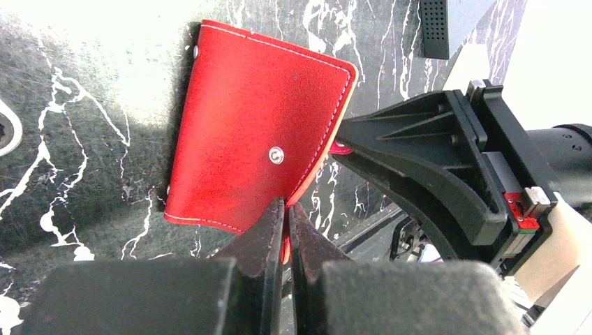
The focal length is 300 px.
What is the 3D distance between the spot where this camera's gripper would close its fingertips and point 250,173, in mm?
24

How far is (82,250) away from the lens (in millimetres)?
146

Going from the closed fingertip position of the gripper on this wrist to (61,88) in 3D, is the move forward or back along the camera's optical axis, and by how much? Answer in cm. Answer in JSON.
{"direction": "back", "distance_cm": 2.8}

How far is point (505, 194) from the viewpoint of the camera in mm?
139

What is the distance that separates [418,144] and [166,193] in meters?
0.148

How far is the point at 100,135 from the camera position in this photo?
136 mm

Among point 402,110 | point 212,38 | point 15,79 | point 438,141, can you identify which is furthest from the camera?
point 402,110

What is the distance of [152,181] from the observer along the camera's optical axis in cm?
16.0

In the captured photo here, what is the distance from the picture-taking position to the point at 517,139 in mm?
150

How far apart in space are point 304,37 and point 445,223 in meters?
0.148

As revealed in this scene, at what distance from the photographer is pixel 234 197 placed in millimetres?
156

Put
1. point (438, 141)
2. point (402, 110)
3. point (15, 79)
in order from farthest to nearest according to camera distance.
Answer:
point (402, 110) → point (438, 141) → point (15, 79)

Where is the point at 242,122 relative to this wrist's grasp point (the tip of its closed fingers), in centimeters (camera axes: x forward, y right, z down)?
(-0.3, -2.1, -4.1)

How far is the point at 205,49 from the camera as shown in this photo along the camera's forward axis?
142 mm

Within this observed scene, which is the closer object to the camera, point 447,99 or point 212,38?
point 212,38

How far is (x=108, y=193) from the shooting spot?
14.6 cm

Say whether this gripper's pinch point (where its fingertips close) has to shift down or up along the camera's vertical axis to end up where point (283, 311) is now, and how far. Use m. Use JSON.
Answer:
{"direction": "down", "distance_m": 0.119}

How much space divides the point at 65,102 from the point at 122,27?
0.131 ft

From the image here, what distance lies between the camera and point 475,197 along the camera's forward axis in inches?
5.41

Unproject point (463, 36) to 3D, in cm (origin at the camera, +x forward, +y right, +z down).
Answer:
(31.4, 18.3, -14.1)

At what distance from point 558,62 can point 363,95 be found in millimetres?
496

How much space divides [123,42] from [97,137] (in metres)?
0.044

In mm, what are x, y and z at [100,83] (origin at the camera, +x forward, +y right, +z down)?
(130, -83, -38)

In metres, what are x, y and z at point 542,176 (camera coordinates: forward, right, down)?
(0.136, 0.115, 0.003)

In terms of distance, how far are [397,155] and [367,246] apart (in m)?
0.232

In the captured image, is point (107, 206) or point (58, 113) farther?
point (107, 206)

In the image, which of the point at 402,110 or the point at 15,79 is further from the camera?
the point at 402,110
